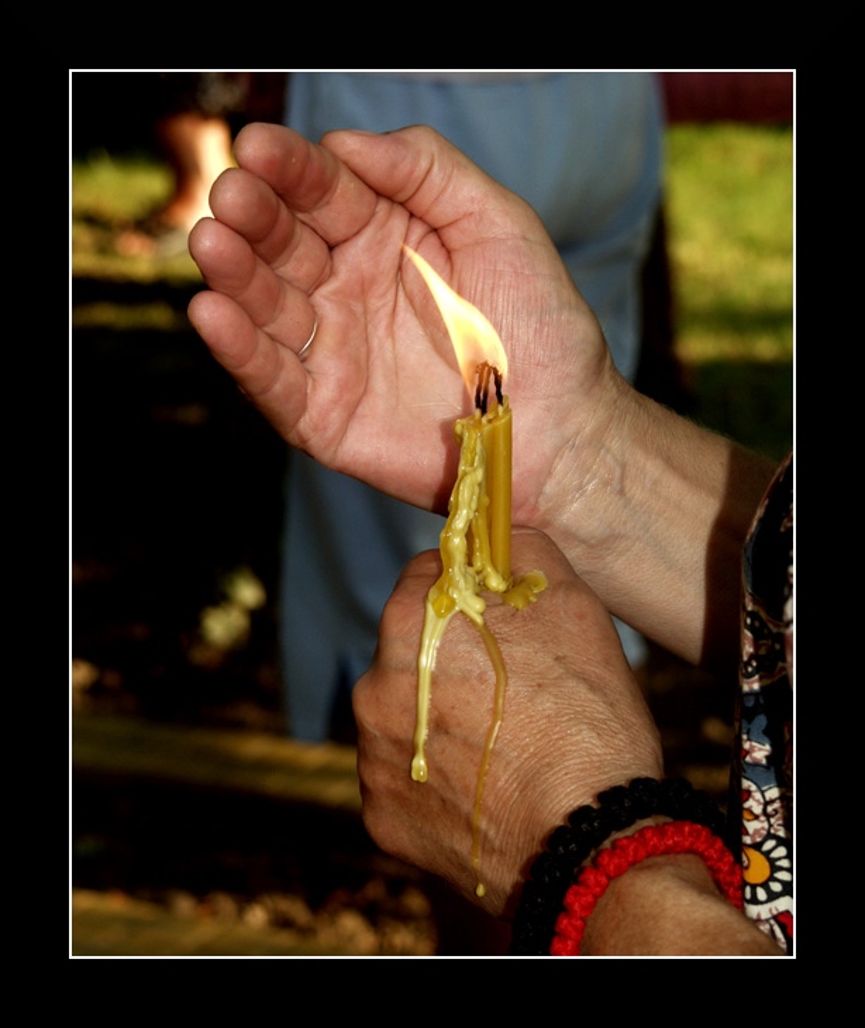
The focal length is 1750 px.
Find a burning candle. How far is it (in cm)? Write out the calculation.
Pixel: (474, 523)
Edges: (474, 309), (479, 890)
Size in the image = sqrt((479 - 474)^2 + (890 - 309)^2) = 581 px
Actual size ≈ 17.5 cm
Depth = focal length * actual size / size in the image = 1750 * 17.5 / 581 = 52.7 cm
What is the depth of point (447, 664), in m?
0.526
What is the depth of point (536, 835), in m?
0.504
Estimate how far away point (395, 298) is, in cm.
61.8
